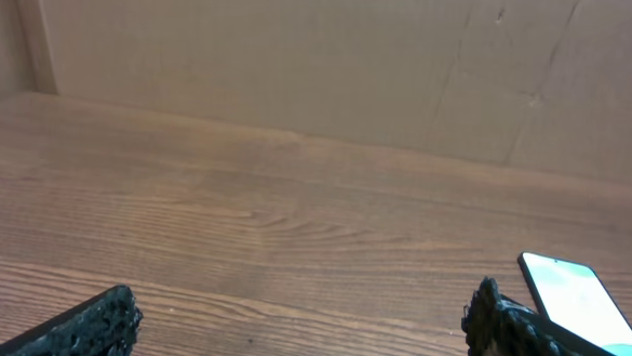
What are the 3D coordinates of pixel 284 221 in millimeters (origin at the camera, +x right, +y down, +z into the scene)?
(-36, 49, 397)

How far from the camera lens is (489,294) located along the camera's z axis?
0.089 m

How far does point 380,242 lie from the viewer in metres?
0.385

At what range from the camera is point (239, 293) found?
0.984ft

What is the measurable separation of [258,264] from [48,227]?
0.211 m

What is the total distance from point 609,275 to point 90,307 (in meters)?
0.498

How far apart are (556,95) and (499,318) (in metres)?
0.617

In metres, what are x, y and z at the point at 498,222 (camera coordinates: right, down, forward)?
(0.236, 0.058, 0.456)

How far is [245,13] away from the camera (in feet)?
1.792

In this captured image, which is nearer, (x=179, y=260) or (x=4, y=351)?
(x=4, y=351)

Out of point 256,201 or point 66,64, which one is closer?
point 256,201

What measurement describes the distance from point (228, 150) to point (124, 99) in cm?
26.2

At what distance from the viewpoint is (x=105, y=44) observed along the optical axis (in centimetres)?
58.9

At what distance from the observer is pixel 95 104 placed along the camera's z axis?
2.030ft

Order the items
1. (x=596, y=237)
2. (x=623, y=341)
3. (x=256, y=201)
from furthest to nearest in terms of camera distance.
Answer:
1. (x=596, y=237)
2. (x=256, y=201)
3. (x=623, y=341)

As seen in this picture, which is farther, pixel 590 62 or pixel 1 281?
pixel 590 62

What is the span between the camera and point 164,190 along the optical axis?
1.365 ft

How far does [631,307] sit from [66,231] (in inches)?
22.21

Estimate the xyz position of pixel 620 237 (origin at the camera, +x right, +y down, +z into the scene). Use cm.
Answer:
(39.9, 7.8, 46.2)

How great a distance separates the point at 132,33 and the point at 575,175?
2.618 ft

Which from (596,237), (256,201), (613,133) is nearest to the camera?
(256,201)

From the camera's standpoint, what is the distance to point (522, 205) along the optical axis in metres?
0.502

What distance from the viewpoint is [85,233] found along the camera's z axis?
13.24 inches
